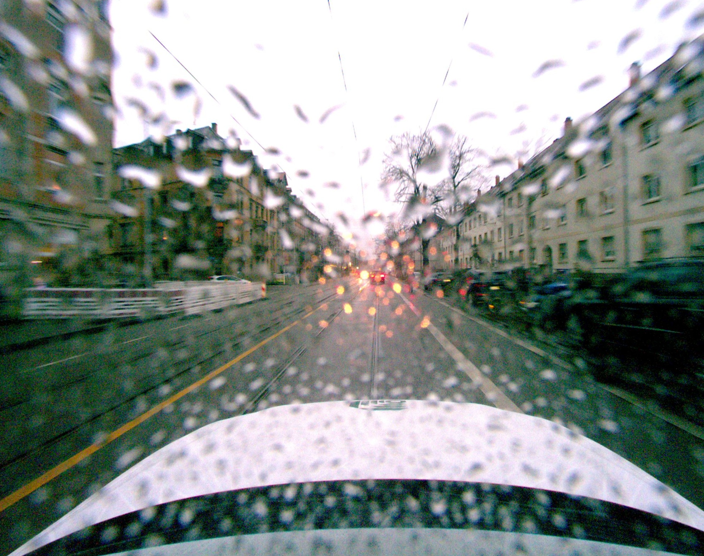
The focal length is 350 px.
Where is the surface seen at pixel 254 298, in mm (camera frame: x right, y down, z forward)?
(-5585, 1164, 20656)

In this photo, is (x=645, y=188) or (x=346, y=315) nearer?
(x=346, y=315)

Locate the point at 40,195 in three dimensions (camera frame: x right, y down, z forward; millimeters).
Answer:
(-15699, -4125, 18509)

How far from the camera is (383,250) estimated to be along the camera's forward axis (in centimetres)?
5576

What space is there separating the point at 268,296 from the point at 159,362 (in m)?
8.54

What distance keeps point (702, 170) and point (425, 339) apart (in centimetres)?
1724

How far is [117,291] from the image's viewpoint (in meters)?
12.2

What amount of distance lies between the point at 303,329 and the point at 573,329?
21.2ft

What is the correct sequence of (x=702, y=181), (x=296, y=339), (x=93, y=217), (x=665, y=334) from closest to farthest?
(x=665, y=334), (x=296, y=339), (x=702, y=181), (x=93, y=217)

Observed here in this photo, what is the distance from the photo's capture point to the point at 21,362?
11.2 metres

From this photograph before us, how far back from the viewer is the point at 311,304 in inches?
682

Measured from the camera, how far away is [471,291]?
14.4 metres

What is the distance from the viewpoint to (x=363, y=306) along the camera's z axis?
49.9 ft

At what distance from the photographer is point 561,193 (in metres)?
26.7

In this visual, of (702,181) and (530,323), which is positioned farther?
(702,181)

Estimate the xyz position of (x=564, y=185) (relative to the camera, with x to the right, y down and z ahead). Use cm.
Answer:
(1685, -720, 2621)

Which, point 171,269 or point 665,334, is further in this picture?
point 171,269

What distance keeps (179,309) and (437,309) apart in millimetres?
10622

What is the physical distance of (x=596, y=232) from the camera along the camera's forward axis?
73.6 feet

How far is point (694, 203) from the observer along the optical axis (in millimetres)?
15156

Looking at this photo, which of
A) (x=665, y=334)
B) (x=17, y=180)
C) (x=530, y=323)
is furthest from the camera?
(x=17, y=180)

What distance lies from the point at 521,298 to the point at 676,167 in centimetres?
1223

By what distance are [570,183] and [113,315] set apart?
96.2 ft
